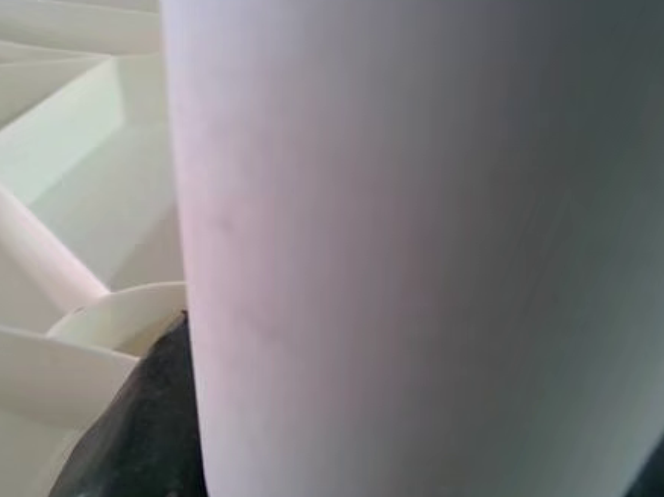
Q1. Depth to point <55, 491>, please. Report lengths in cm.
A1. 5.8

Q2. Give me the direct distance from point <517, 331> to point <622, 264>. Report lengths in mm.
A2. 10

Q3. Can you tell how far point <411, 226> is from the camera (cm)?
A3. 4.9

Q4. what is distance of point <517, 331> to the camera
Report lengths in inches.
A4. 2.0

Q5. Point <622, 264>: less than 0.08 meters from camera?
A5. yes

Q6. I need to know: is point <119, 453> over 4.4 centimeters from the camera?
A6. yes

